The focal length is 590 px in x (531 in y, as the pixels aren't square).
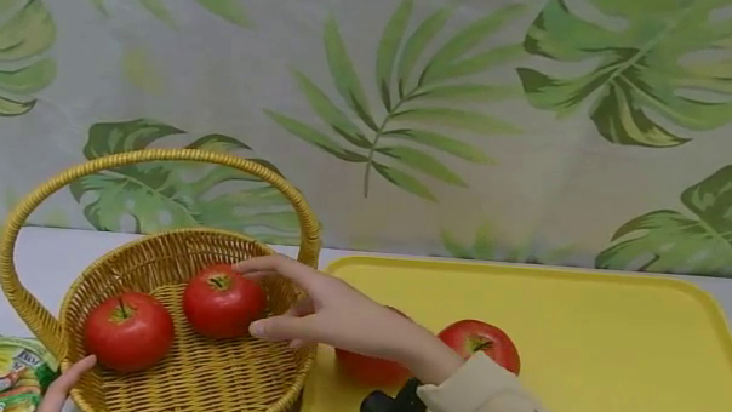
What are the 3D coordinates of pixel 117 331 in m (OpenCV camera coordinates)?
(-0.225, 0.124, 0.500)

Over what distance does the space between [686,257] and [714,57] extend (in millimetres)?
278

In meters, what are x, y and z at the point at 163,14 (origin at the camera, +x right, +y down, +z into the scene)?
(-0.169, -0.176, 0.503)

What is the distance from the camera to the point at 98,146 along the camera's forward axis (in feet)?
2.006

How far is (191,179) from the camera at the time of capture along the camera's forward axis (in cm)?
63.2

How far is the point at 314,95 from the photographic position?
553mm

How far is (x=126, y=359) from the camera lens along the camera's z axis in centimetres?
50.7

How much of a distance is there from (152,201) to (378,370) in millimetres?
339

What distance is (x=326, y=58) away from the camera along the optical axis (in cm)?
52.2

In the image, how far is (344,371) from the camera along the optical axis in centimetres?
57.4

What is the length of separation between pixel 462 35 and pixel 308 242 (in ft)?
0.701

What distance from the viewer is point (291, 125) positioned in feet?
1.901

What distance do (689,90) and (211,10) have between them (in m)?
0.399

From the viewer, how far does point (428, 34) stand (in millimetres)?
496

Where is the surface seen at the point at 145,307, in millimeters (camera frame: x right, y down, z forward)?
(-207, 105, 526)

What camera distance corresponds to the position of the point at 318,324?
16.21 inches
